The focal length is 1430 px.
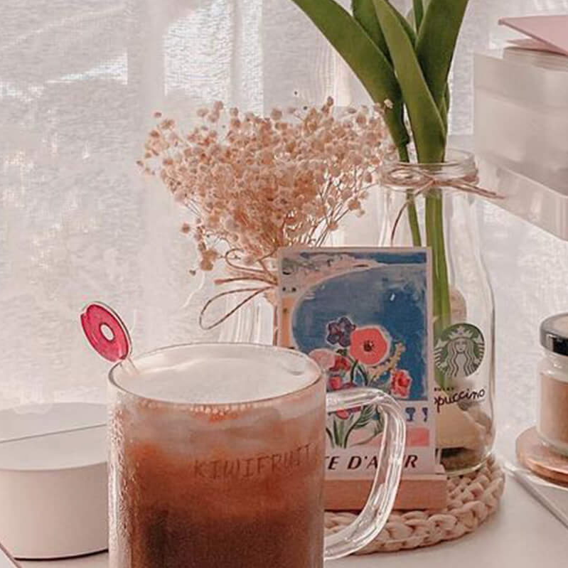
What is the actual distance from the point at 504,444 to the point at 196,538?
0.47 m

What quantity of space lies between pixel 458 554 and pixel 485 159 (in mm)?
306

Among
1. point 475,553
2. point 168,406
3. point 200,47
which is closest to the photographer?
point 168,406

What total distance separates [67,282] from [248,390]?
416 millimetres

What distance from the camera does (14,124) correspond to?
1.08 metres

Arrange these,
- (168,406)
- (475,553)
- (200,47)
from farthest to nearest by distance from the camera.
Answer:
(200,47) > (475,553) > (168,406)

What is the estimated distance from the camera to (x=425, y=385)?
0.93 meters

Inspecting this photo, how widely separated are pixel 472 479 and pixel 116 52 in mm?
416

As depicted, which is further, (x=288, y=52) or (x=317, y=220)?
(x=288, y=52)

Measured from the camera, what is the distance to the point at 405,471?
94cm

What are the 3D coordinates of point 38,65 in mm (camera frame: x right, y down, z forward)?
(-181, -163, 1070)

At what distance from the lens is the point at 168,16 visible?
42.8 inches

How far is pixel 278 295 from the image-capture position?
0.92 metres

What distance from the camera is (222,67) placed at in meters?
1.11

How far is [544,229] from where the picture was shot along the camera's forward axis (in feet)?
3.06

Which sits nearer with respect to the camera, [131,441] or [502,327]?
[131,441]

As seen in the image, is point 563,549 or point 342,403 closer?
point 342,403

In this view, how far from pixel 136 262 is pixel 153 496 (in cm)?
42

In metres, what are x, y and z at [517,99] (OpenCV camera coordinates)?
(0.17, -0.13, 1.00)

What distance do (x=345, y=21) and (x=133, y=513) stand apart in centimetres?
37

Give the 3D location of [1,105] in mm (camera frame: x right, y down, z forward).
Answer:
(-208, -132, 1071)

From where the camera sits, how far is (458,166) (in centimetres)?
94

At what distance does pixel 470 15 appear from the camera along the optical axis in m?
1.17
